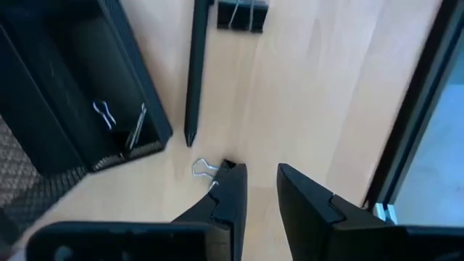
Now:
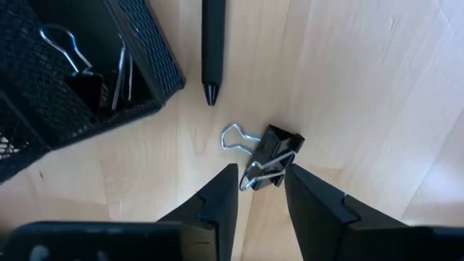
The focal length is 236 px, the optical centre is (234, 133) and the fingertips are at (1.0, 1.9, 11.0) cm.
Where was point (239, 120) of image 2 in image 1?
[205, 156]
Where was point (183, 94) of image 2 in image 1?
[171, 139]
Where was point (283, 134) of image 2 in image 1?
[231, 165]
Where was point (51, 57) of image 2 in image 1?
[92, 116]
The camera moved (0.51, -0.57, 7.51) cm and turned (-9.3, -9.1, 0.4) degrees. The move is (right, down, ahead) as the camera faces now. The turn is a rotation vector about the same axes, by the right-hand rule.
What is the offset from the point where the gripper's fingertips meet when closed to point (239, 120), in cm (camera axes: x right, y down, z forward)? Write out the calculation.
Same point in image 1: (205, 156)
Lens distortion: small
With the camera's turn undone = (205, 156) rotated by (9.3, 9.1, -0.4) degrees = (243, 118)
Shift in x = 243 - 239 = 4 px, too small to triangulate
Depth: about 12.2 cm
Right of the camera = (x - centre x) * depth / focal length = (239 - 234) * 12.2 / 236 = 0.3 cm
Down from the camera = (y - centre y) * depth / focal length = (120 - 133) * 12.2 / 236 = -0.7 cm
Offset = (right, down, depth) - fingertips = (0.3, -0.7, 12.2) - (1.0, 1.9, 11.0) = (-0.7, -2.6, 1.2) cm
If I closed now, would that point be between the fingertips? no
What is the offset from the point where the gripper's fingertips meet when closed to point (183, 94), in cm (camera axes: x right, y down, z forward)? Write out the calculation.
Same point in image 1: (171, 139)
Lens distortion: small
With the camera's turn undone = (171, 139) rotated by (9.3, 9.1, -0.4) degrees = (209, 101)
Shift in x = 209 - 183 = 26 px
Pixels from centre = 209 - 234 = -25 px
Depth = (focal length * move right - pixels from centre * move ahead) / shift = (236 * 0.51 - (-25) * 7.51) / 26 = (120.36 - (-187.75)) / 26 = 308.11 / 26 = 11.9 cm
Right of the camera = (x - centre x) * depth / focal length = (183 - 234) * 11.9 / 236 = -2.6 cm
Down from the camera = (y - centre y) * depth / focal length = (94 - 133) * 11.9 / 236 = -2.0 cm
Offset = (right, down, depth) - fingertips = (-2.6, -2.0, 11.9) - (1.0, 1.9, 11.0) = (-3.6, -3.9, 0.9) cm
If I closed now, would that point be between the fingertips? no
